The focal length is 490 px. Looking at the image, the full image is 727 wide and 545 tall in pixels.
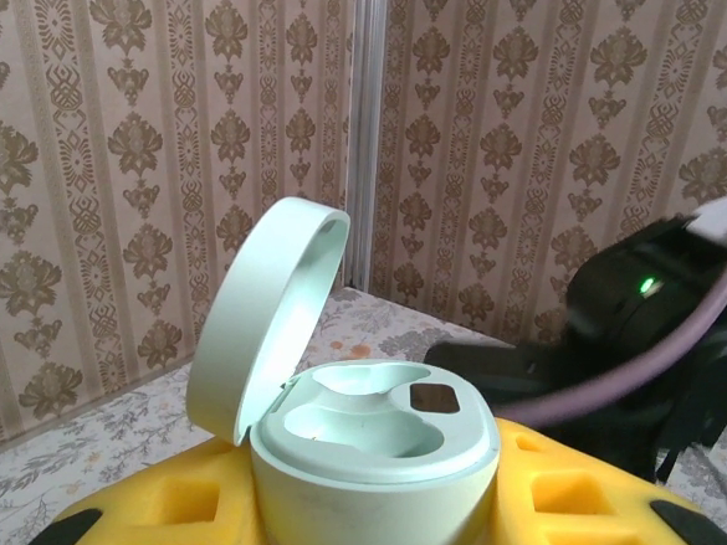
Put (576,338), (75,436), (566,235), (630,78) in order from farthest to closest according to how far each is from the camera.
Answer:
1. (566,235)
2. (630,78)
3. (75,436)
4. (576,338)

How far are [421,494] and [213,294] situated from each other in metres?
0.709

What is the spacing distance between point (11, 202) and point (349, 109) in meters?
0.554

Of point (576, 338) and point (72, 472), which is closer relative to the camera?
point (576, 338)

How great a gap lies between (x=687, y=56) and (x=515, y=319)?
0.442m

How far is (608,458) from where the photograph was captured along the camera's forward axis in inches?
8.72

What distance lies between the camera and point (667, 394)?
0.190 metres

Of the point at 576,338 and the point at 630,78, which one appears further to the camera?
the point at 630,78

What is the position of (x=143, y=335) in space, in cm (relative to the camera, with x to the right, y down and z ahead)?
(-29.6, 8.5, 64.8)

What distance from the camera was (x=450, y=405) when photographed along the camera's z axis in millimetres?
82

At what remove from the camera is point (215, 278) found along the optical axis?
2.381 feet

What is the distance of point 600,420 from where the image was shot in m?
0.206

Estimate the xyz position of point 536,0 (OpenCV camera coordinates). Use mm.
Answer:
(243, -383, 675)

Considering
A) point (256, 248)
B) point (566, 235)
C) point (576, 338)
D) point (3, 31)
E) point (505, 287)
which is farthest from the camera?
point (505, 287)

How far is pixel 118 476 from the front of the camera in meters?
0.481

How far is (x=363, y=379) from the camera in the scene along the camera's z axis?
0.097m

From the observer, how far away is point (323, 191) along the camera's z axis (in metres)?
0.873

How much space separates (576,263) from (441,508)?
0.748m

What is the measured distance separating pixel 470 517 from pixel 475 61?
2.588ft

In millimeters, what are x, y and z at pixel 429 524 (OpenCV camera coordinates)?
(8, 32, 61)

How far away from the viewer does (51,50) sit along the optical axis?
0.479 m

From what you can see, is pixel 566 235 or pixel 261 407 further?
pixel 566 235

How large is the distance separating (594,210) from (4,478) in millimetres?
784
